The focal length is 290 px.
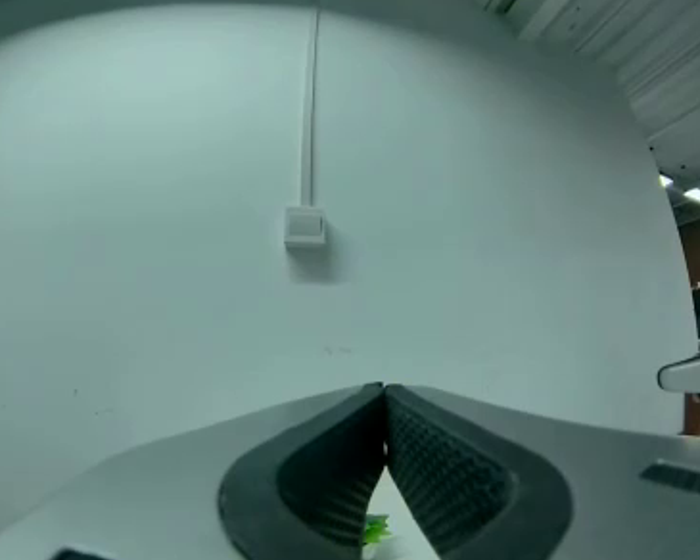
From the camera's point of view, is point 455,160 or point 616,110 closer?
point 455,160

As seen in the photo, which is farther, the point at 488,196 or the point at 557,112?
the point at 557,112

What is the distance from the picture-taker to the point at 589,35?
40.39 inches

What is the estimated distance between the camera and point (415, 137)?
30.54 inches

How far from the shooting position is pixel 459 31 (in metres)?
0.920

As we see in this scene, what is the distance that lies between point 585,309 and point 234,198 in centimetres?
111.5

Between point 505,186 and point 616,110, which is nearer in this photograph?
point 505,186

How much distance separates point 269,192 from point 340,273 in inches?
10.35

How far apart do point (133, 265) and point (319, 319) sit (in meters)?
0.451

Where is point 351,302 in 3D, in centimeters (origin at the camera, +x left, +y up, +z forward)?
(-0.4, -5.2, 67.4)

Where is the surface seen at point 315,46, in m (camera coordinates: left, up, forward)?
(0.133, 0.759, 0.771)

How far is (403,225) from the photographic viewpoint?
724 millimetres

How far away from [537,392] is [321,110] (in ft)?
3.361

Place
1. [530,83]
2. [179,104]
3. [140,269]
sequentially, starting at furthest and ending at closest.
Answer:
[530,83] > [179,104] > [140,269]

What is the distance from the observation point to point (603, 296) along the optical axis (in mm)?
819

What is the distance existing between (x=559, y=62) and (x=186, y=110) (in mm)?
1762

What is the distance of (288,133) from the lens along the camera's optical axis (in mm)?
709

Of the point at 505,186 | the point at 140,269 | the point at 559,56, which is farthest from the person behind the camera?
the point at 559,56

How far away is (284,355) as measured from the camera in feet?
2.073

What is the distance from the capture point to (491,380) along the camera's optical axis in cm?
70.0

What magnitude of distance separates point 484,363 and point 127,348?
2.795 ft

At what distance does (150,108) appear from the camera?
65.5cm

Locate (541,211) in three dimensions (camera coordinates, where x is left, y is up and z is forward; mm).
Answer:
(-637, 215, 820)
